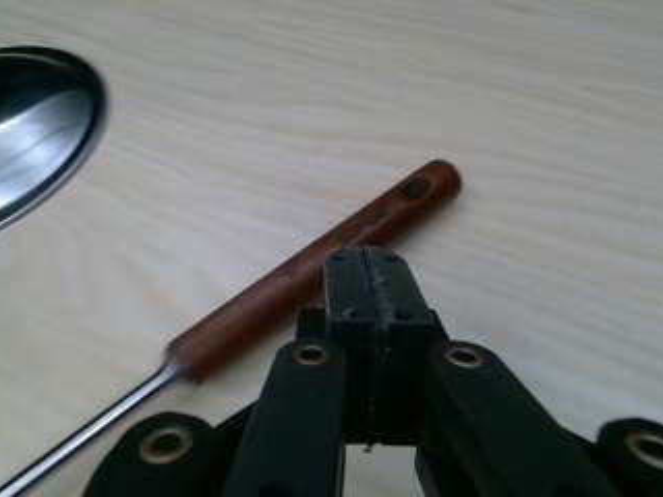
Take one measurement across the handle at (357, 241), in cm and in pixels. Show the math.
Actual size ≈ 12.2 cm
Opposite edges: (179, 366), (456, 172)
Size in pixels = √((456 - 179)² + (366 - 172)²) = 338 px
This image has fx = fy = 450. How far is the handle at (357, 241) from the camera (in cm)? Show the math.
Depth = focal length × actual size / size in pixels = 450 × 12.2 / 338 = 16.2 cm
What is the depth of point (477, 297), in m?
0.164
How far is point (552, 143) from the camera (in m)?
0.198
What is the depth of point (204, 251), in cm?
18.4
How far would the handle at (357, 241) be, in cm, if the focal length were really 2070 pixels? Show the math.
Depth = focal length × actual size / size in pixels = 2070 × 12.2 / 338 = 74.7 cm
